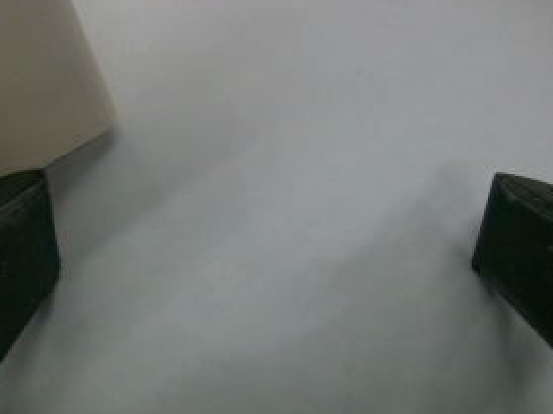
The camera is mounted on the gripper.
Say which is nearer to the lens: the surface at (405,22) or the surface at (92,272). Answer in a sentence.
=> The surface at (92,272) is nearer.
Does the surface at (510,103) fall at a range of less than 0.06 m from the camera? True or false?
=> False
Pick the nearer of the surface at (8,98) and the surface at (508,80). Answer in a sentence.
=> The surface at (8,98) is closest.
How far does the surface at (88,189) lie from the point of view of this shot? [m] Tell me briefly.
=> 0.098 m, roughly.
